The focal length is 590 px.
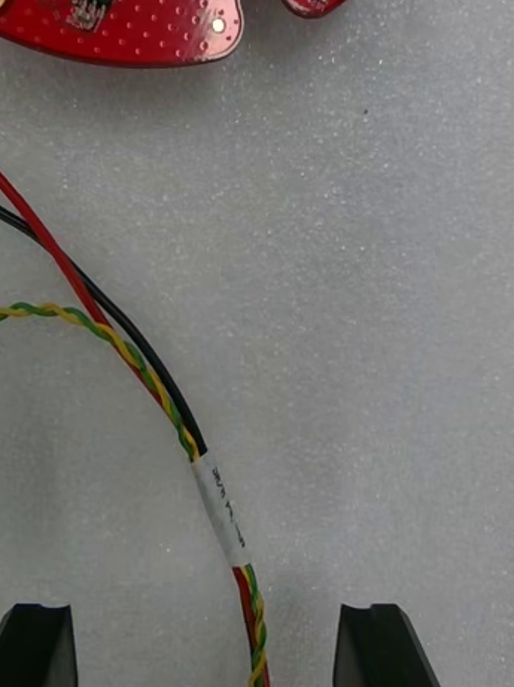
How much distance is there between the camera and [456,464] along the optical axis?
11.9 cm

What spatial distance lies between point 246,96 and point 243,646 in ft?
0.355

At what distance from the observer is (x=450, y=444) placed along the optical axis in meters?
0.118

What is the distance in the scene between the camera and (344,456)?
0.378 feet

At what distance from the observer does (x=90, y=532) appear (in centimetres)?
11.3

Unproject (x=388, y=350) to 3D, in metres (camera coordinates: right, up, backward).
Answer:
(0.024, -0.001, -0.111)

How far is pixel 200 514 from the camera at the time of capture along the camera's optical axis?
0.115m

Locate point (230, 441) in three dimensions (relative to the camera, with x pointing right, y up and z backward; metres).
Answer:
(-0.005, -0.019, -0.111)

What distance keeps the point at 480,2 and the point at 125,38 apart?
0.058 m

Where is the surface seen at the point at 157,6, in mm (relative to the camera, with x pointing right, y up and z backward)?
(-13, 45, -77)

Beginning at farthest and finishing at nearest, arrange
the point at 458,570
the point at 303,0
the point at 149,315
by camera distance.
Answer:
the point at 458,570, the point at 149,315, the point at 303,0

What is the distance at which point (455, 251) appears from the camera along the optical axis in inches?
4.21

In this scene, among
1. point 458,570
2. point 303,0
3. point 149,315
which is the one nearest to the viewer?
point 303,0

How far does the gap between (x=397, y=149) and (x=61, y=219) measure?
5.8 cm

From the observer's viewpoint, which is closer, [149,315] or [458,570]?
[149,315]

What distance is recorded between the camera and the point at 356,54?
95 millimetres

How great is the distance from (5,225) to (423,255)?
2.86 inches

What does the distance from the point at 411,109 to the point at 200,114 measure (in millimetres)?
35

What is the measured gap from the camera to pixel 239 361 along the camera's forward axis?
0.352 ft

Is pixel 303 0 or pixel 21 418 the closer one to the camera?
pixel 303 0

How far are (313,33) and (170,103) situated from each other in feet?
0.083

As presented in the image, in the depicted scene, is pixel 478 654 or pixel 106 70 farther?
pixel 478 654

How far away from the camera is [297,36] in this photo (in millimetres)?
93
